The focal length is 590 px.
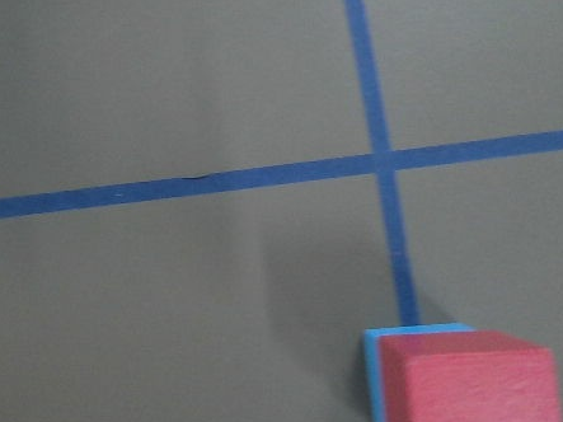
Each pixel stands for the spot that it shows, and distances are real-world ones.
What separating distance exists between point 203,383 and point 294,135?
13.5 cm

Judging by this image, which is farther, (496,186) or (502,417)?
(496,186)

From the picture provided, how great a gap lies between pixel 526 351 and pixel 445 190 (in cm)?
11.3

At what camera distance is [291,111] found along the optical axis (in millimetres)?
305

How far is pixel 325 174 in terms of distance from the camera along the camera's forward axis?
0.999ft

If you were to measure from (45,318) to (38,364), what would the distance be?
2.3cm

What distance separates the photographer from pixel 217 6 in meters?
0.307

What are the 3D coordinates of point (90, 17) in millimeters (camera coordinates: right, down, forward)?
(-100, -102, 306)

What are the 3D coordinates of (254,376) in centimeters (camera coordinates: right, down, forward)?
(-1.4, 8.4, 30.0)

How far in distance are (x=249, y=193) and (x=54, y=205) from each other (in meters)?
0.101

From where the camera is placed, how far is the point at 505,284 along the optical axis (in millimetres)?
304

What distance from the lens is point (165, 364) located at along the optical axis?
300 millimetres

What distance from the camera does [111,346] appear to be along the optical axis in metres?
0.300

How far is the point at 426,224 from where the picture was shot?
0.998ft

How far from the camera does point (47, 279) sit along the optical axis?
0.301 metres

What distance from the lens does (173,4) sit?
0.306 meters

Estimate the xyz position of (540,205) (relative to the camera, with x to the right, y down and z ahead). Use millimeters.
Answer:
(132, -3, 305)

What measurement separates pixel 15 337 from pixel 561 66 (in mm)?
314

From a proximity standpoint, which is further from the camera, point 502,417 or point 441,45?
point 441,45

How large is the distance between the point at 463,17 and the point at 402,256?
12.8 cm

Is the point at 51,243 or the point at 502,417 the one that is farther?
the point at 51,243
